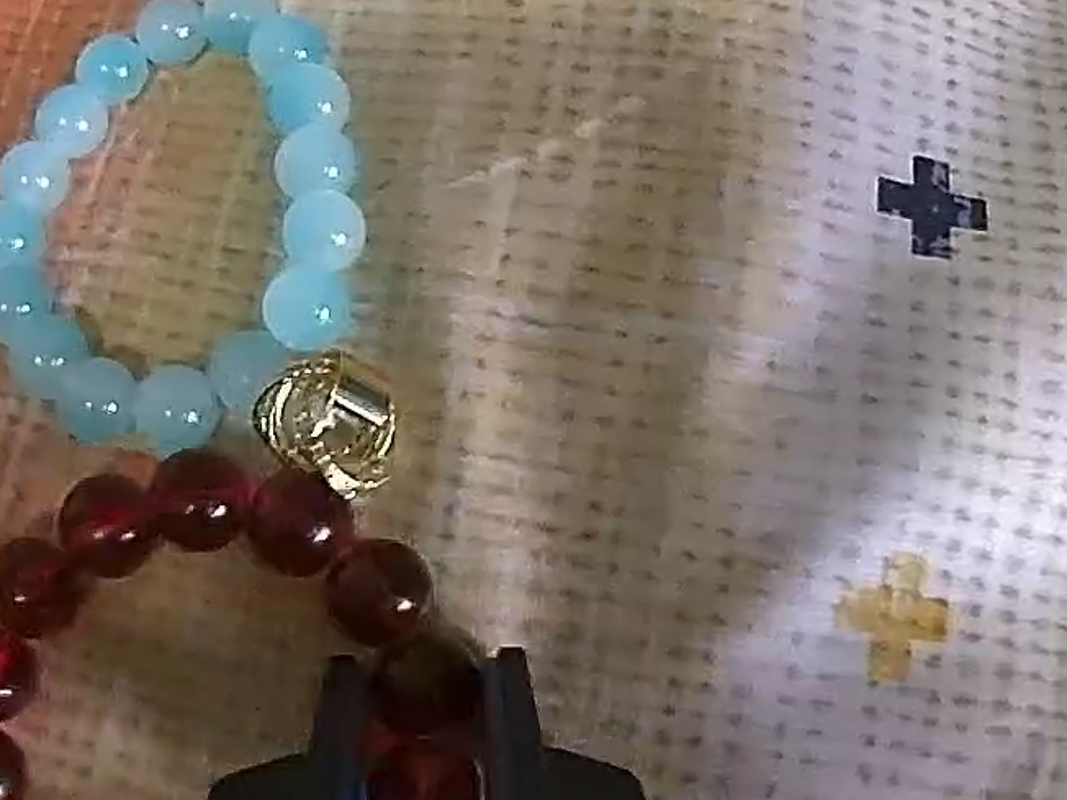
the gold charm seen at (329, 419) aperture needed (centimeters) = 1.9
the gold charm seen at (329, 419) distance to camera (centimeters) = 12.8
